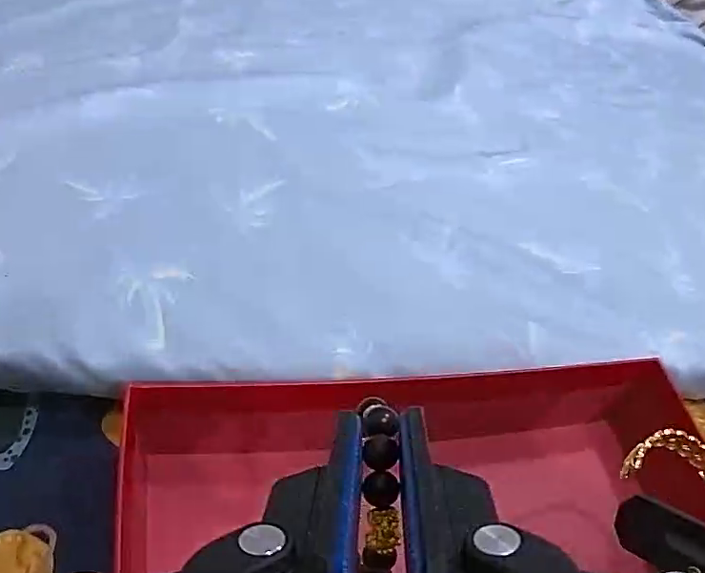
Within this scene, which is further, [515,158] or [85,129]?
[515,158]

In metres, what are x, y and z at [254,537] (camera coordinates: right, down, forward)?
(-0.015, 0.037, 0.081)

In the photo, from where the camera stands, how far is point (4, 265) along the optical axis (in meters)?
0.242

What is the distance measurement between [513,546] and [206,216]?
0.810 feet

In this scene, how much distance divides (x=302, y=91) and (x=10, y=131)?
0.678 feet

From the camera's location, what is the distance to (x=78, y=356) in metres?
0.223

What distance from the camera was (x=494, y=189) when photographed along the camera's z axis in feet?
1.177

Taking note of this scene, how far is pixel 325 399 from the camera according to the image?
22.9 centimetres

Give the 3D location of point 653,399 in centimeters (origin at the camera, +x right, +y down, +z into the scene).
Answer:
(14.4, 5.6, 25.3)

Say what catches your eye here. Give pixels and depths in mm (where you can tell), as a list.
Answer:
- light blue pillow (359, 171): 346 mm
- red open box (226, 428): 231 mm
- cuff (682, 457): 225 mm
- dark beaded bracelet (380, 485)

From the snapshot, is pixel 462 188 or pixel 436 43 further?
pixel 436 43

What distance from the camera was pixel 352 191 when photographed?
0.331 meters

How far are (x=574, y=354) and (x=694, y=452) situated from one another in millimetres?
77

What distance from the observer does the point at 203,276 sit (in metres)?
0.264

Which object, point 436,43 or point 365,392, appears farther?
point 436,43

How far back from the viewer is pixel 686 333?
29.3 cm

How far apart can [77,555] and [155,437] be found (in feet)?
0.199

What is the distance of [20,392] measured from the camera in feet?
0.798
